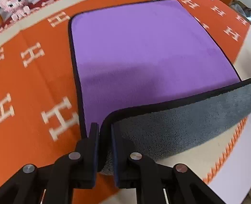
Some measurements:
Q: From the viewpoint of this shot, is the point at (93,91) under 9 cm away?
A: no
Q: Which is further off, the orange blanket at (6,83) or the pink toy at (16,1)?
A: pink toy
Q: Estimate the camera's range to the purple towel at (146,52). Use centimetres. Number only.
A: 23.0
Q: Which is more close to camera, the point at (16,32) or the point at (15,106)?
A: point at (15,106)
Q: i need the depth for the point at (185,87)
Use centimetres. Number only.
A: 20.8
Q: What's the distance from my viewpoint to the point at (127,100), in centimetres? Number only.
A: 19.5
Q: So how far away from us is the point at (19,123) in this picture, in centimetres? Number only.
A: 17.3
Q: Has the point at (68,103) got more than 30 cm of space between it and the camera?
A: no
